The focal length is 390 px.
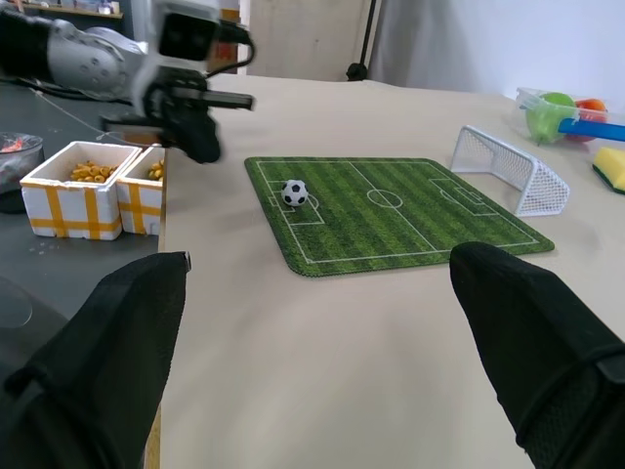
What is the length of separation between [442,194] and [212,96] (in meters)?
0.240

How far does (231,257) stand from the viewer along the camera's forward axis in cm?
26.2

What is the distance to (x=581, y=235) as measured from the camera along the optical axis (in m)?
0.356

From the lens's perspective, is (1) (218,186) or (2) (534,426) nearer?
(2) (534,426)

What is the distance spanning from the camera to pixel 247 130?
19.33 inches

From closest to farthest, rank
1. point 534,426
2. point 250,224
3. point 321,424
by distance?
point 534,426 → point 321,424 → point 250,224

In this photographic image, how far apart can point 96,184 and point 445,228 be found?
4.797 ft

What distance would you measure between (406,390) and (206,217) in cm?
19.3

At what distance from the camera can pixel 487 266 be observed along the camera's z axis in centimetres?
8.4

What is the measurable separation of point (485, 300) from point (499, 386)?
0.72 inches

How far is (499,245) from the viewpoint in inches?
12.49

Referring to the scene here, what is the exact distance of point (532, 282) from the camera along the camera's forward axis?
0.238 feet

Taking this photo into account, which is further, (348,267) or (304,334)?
(348,267)

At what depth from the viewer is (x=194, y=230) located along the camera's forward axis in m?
0.284

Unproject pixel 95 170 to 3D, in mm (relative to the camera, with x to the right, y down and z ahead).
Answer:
(-907, -264, 1639)

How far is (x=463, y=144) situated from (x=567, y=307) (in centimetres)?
41.2

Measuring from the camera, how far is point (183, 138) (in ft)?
0.945

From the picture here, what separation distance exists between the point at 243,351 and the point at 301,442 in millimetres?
54

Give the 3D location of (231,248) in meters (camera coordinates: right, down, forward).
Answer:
(-0.053, 0.011, 0.270)

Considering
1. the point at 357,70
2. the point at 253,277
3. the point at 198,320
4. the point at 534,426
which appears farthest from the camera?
the point at 357,70

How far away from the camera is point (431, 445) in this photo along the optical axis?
0.163 metres

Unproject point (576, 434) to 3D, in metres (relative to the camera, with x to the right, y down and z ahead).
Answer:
(0.043, 0.033, 0.061)

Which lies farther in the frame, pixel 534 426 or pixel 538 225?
pixel 538 225
